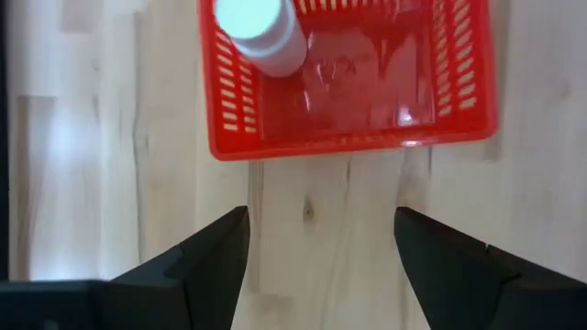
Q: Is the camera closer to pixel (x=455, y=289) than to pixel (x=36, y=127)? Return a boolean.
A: true
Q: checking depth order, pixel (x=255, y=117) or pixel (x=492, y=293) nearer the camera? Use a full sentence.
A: Of pixel (x=255, y=117) and pixel (x=492, y=293), the lower depth value goes to pixel (x=492, y=293).
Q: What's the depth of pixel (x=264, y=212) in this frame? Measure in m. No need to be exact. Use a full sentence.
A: Measured from the camera, pixel (x=264, y=212) is 0.23 m away.
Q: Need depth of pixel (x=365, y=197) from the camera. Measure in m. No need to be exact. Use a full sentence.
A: The estimated depth of pixel (x=365, y=197) from the camera is 0.22 m.
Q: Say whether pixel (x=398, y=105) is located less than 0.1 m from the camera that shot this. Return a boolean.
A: false
